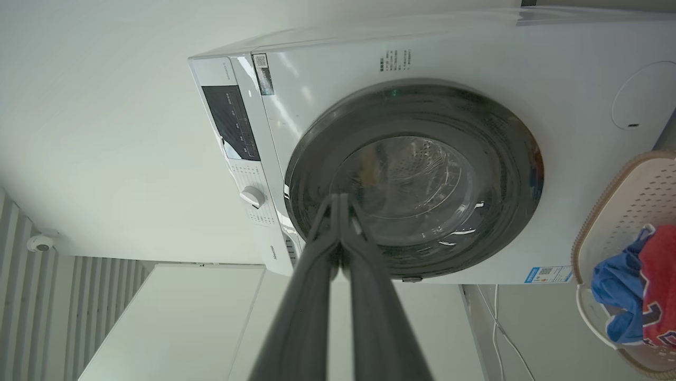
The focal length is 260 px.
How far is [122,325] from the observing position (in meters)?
1.35

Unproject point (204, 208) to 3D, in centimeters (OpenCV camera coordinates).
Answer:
(-70.3, 10.6, 139.9)

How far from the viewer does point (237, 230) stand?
4.877 feet

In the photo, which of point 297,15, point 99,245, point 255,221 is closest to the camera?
point 255,221

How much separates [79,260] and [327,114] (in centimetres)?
244.0

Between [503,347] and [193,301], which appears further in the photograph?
[193,301]

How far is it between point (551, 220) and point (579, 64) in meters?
0.33

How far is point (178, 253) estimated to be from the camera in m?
1.66

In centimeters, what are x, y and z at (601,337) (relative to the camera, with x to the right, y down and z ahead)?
(44.3, 24.8, 40.6)

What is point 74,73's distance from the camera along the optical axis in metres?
1.01

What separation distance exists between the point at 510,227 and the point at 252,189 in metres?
0.55

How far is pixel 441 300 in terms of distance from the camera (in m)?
1.43

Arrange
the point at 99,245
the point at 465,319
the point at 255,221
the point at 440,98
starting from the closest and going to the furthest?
the point at 440,98 → the point at 255,221 → the point at 465,319 → the point at 99,245

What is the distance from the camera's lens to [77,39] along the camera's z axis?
3.068 feet

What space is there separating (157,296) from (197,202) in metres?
0.65

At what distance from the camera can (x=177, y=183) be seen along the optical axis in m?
1.31

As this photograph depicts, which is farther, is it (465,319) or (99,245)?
(99,245)

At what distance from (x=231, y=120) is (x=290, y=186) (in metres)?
0.17

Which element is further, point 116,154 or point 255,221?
point 116,154

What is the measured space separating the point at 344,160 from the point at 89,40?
1.15m

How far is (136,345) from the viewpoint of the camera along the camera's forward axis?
1.25 m

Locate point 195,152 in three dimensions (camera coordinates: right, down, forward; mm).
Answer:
(-640, -166, 1196)

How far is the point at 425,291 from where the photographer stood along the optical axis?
1471mm
